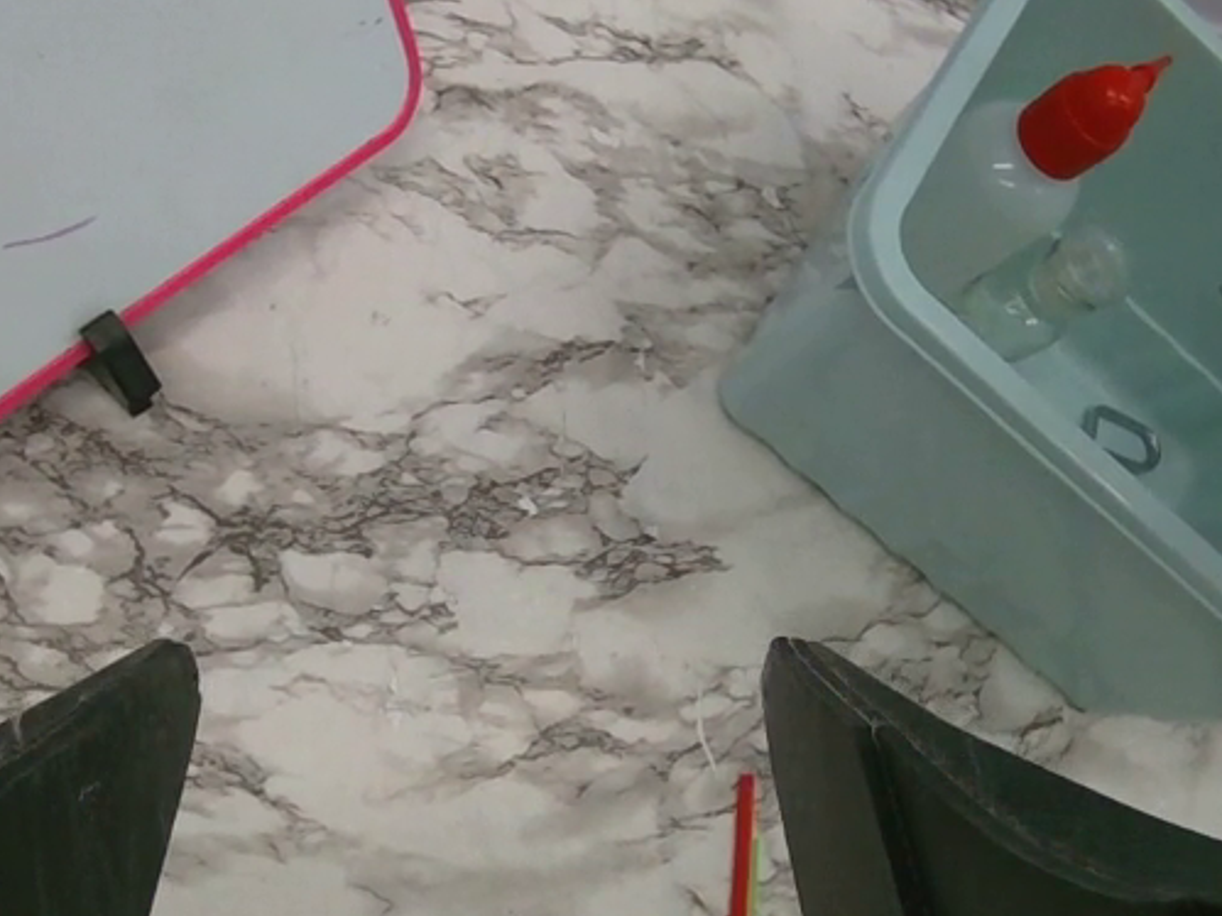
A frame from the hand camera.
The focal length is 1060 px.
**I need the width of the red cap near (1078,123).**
1.2 in

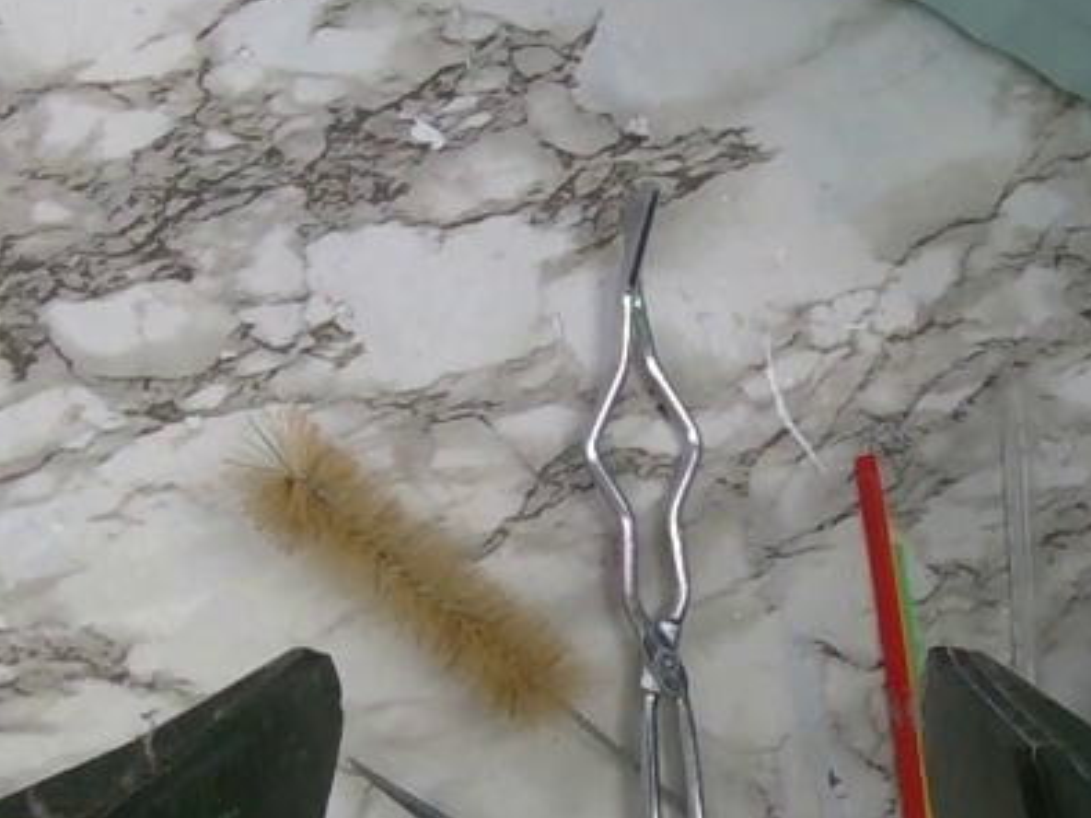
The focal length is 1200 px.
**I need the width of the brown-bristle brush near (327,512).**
0.9 in

